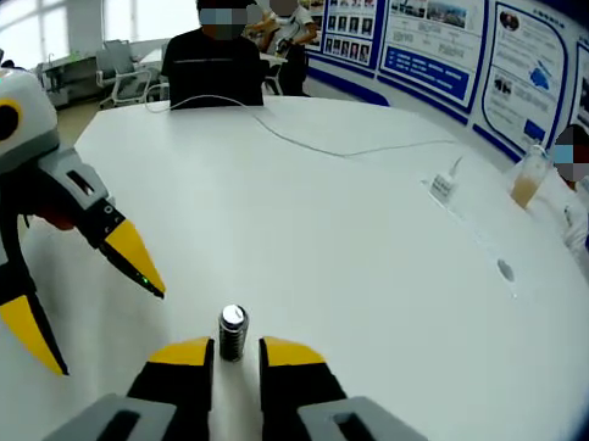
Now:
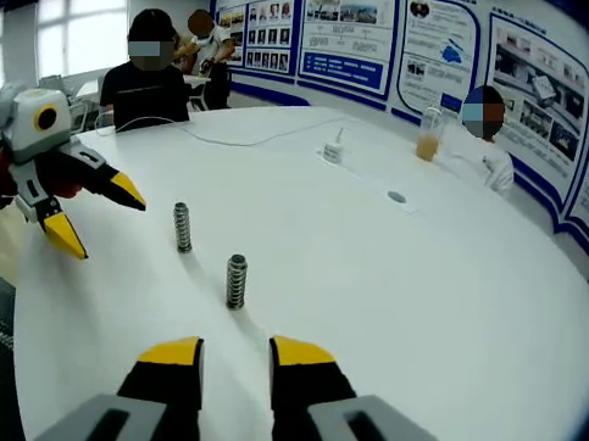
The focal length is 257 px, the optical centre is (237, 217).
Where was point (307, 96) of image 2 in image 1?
[387, 94]
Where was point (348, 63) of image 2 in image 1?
[432, 66]
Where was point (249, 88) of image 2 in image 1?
[326, 75]
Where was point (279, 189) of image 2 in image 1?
[383, 244]
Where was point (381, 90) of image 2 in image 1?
[464, 102]
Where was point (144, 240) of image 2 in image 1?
[169, 321]
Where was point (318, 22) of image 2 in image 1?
[404, 17]
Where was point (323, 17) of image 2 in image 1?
[409, 12]
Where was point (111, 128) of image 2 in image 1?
[165, 104]
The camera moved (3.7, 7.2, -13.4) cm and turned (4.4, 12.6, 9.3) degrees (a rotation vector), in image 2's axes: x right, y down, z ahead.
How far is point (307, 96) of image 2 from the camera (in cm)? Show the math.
Match in image 1: (387, 94)
Lens distortion: too large to triangulate
Depth ~ 267.6 cm
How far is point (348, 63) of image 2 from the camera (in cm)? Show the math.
Match in image 1: (432, 66)
Lens distortion: too large to triangulate
Depth ~ 201.4 cm
